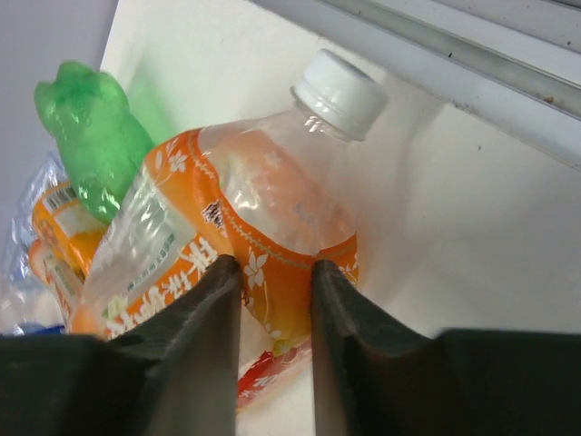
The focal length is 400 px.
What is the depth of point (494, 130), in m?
0.143
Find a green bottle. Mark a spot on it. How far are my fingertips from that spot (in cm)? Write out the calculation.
Where the fingertips would meet: pixel (277, 266), depth ~ 14.9 cm
Green bottle: pixel (90, 132), depth ~ 25.9 cm
Forward = object depth - fingertip depth = 25.9 - 14.9 = 11.0 cm
Right of the fingertips ~ -12.6 cm
Down from the fingertips ~ -7.5 cm
Distance = sqrt(forward**2 + right**2 + down**2) = sqrt(11.0**2 + (-12.6)**2 + (-7.5)**2) = 18.3 cm
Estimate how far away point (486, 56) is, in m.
0.160
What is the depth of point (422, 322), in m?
0.159
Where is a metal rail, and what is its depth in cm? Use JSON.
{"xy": [539, 86], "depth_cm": 14.6}
